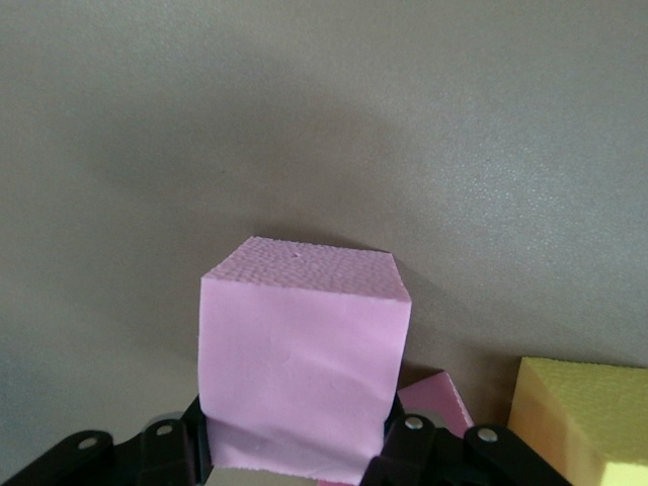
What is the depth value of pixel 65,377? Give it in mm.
190 millimeters

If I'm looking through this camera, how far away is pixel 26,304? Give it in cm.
18.2 centimeters

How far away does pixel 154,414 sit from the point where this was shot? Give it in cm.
19.1 centimeters

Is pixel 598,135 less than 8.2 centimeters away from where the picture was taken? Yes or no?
no

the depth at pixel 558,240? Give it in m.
0.157 meters

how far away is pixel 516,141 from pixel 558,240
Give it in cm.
4.4 centimeters

